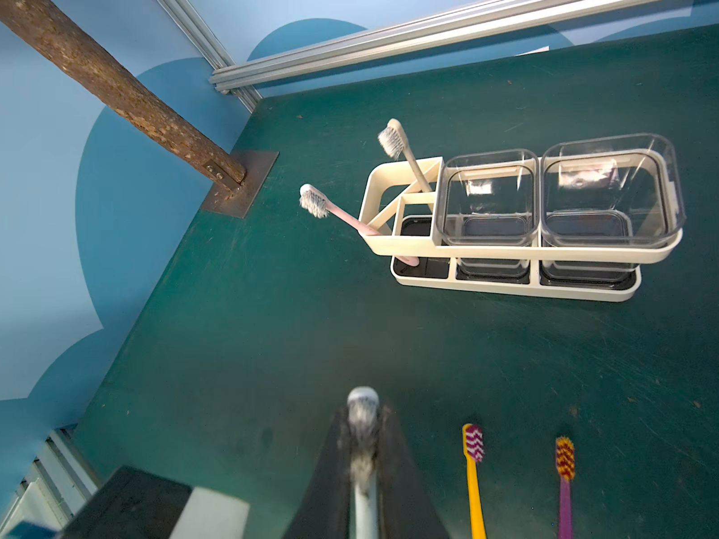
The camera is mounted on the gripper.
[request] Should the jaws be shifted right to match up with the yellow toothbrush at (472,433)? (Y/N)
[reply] Y
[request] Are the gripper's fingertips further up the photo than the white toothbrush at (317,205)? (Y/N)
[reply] N
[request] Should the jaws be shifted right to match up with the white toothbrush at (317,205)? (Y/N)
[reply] N
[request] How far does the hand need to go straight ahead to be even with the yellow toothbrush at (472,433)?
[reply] about 11.0 cm
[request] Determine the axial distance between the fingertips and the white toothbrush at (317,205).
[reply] about 15.6 cm
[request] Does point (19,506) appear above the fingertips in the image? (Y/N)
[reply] N
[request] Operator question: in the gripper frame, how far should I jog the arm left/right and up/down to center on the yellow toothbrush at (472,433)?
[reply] right: 9.9 cm; down: 16.4 cm
